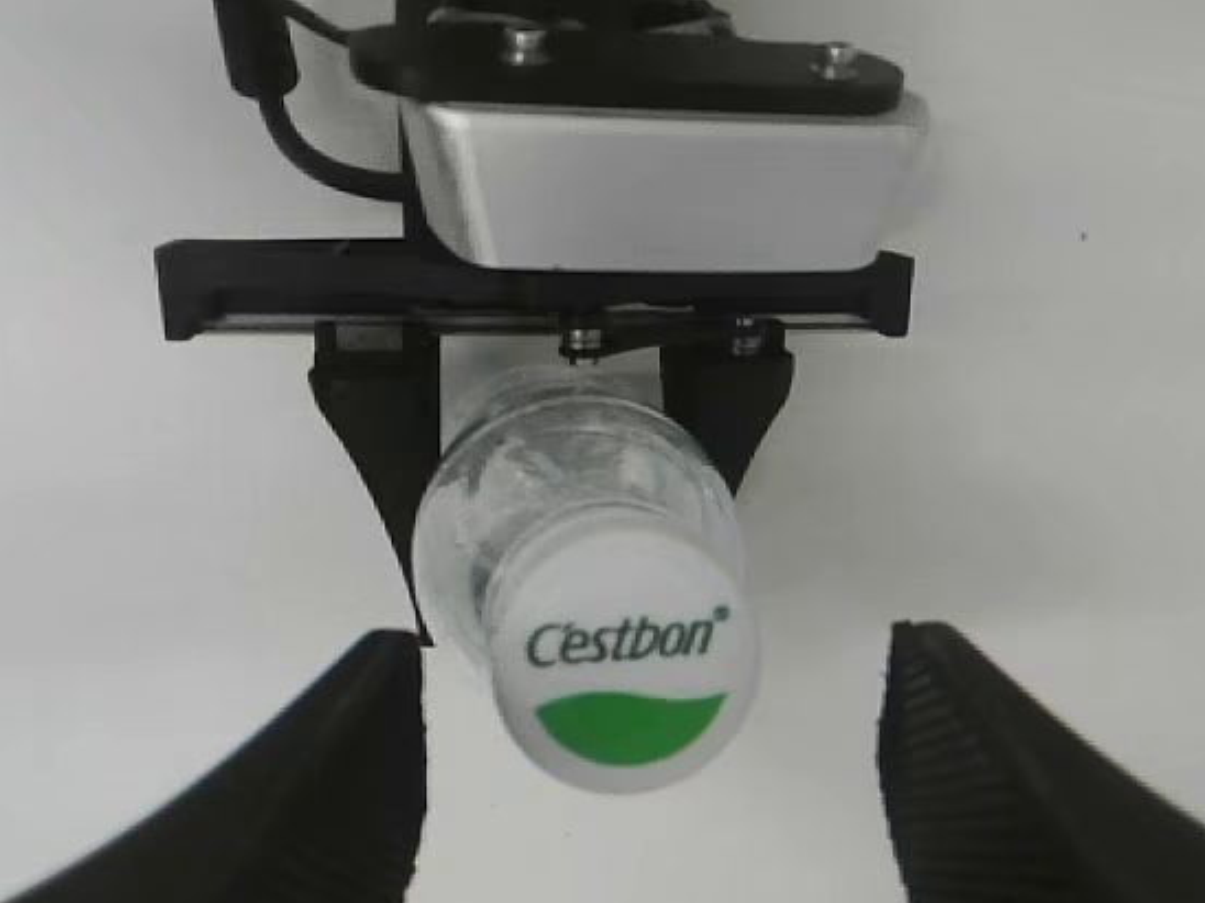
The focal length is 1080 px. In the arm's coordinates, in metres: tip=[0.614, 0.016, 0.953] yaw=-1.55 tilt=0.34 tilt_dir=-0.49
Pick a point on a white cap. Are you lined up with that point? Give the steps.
White cap: at (629, 666)
Spot straight below the gripper: (641, 675)
Gap right in the picture ≈ -0.002 m
Gap up in the picture ≈ 0.001 m
Picture right, in the arm's axes = (cos(yaw), sin(yaw)) = (cos(-1.55), sin(-1.55)) = (0.021, -1.000)
Picture up, in the arm's axes = (-sin(yaw), cos(yaw)) = (1.000, 0.021)
Move = gap right * picture right + gap up * picture up = -0.002 * (0.021, -1.000) + 0.001 * (1.000, 0.021) = (0.001, 0.002) m
Target = tip + move = (0.614, 0.016) + (0.001, 0.002) = (0.615, 0.018) m
Distance to move = sqrt(0.001^2 + 0.002^2) = 0.002 m
Lined up (within 0.02 m)? 0.002 < 0.02, so yes
